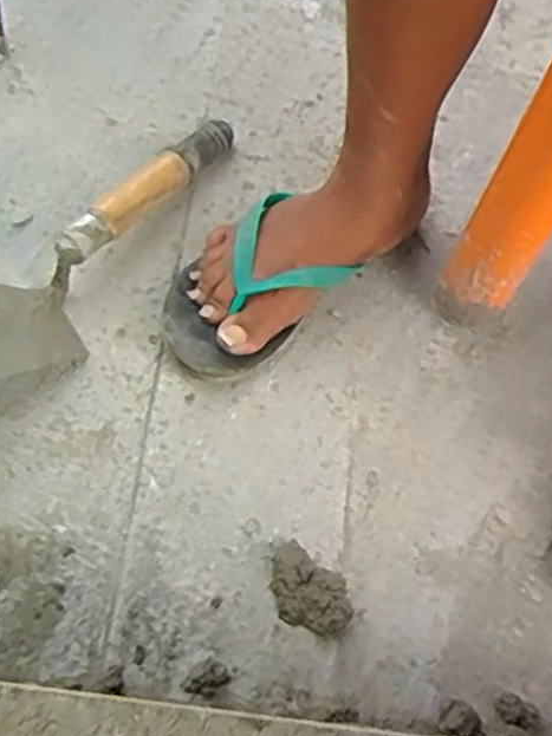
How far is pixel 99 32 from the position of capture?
2.838ft

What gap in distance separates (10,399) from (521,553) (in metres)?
0.387

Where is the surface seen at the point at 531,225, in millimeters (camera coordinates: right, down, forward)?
(169, -94, 566)

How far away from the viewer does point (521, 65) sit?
887 millimetres

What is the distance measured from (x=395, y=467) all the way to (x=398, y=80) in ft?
0.877

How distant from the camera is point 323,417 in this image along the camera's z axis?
0.637m

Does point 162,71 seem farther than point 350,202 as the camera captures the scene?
Yes

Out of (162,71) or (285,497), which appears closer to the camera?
(285,497)

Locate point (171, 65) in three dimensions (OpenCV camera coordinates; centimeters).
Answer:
(-10.1, -29.3, 83.6)

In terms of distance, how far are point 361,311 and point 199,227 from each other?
159mm

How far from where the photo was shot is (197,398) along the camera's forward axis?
2.093 ft

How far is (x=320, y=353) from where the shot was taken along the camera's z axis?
2.193 feet

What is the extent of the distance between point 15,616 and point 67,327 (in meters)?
0.224

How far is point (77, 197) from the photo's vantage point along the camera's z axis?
0.741m

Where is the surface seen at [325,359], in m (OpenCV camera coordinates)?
(0.039, -0.006, 0.665)

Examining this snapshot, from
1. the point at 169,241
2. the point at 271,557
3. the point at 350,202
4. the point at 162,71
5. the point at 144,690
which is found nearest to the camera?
the point at 144,690

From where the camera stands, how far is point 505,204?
56.7cm

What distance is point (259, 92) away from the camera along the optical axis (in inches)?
32.75

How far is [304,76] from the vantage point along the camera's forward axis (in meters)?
0.848

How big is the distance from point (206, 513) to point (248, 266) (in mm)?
195

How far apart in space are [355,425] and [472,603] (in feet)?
0.500

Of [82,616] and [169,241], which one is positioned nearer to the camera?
[82,616]

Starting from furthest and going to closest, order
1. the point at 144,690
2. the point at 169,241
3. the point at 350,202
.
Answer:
1. the point at 169,241
2. the point at 350,202
3. the point at 144,690
